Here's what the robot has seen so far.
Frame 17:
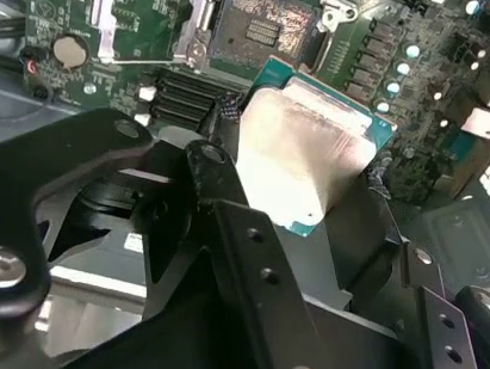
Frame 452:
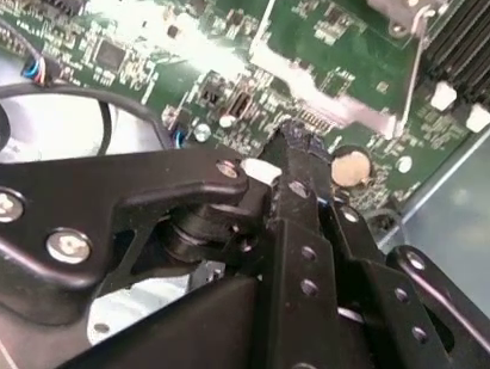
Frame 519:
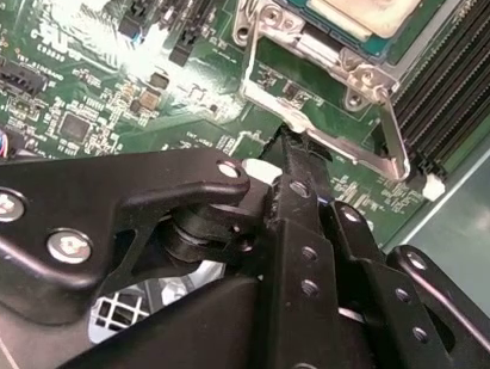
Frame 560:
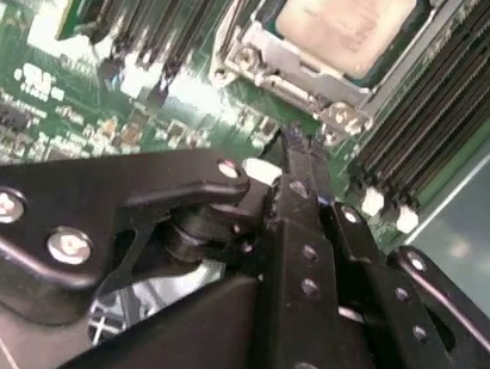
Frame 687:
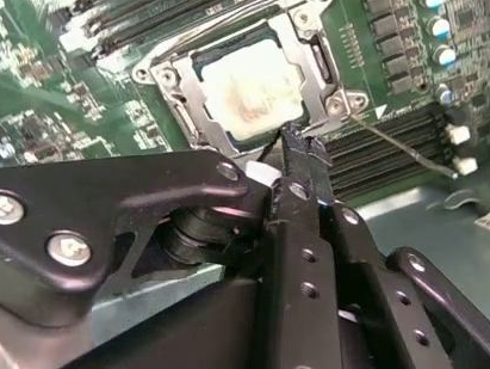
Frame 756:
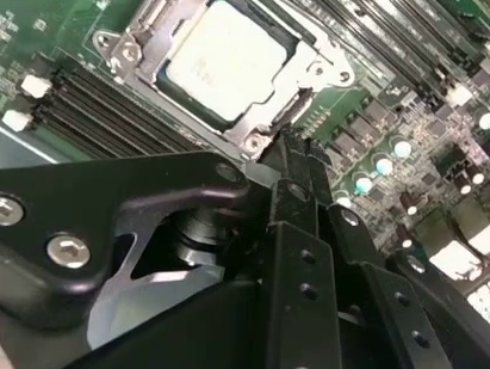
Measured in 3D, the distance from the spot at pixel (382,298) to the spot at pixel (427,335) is 10 millimeters.
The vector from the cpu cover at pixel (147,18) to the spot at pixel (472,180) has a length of 170 millimeters.
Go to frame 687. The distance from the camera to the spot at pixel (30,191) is 76 millimeters.
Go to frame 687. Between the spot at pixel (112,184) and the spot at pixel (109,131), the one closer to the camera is the spot at pixel (112,184).
